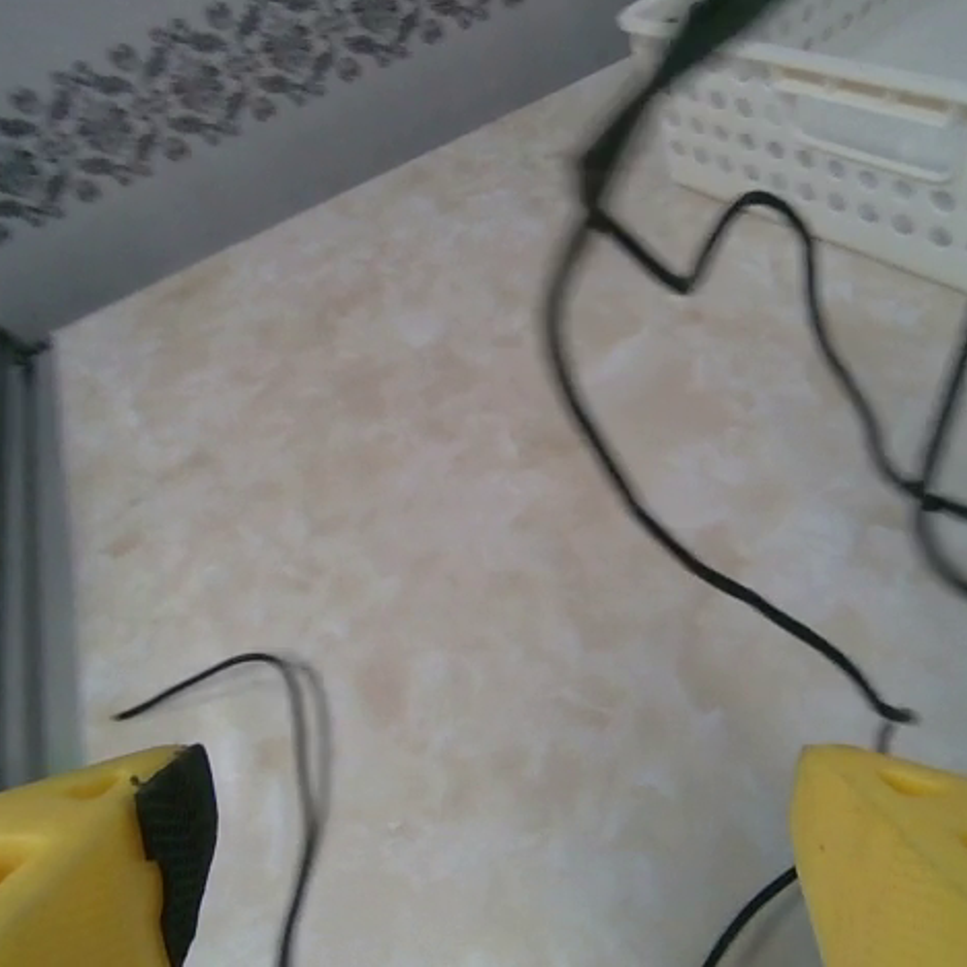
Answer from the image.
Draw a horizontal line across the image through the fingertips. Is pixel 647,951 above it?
no
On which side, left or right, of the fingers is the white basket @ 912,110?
right
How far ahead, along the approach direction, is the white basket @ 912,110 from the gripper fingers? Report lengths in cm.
21.4
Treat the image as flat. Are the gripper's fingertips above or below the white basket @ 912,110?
below
